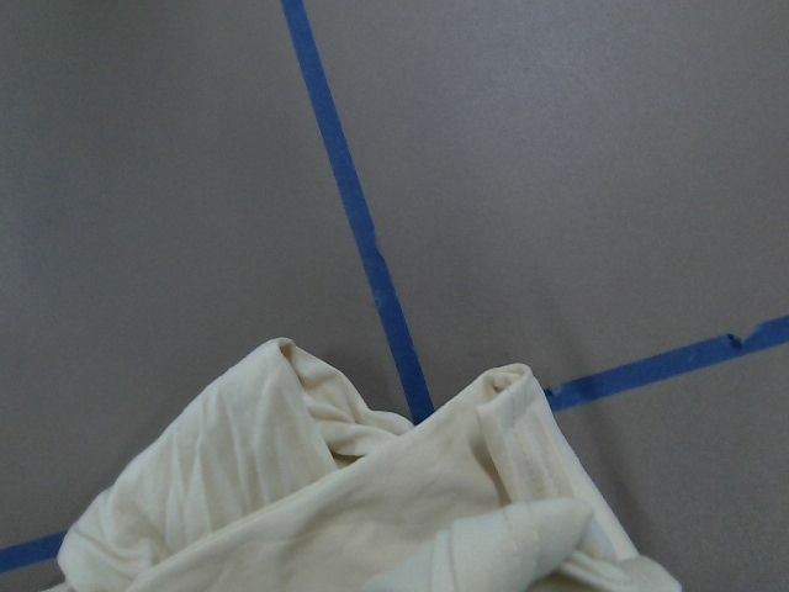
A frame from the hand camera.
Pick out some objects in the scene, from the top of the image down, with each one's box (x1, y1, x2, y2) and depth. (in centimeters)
1. blue tape: [282, 0, 434, 423], 24.7 cm
2. blue tape: [546, 316, 789, 411], 22.4 cm
3. cream cloth: [53, 339, 681, 592], 23.6 cm
4. blue tape: [0, 532, 65, 574], 26.4 cm

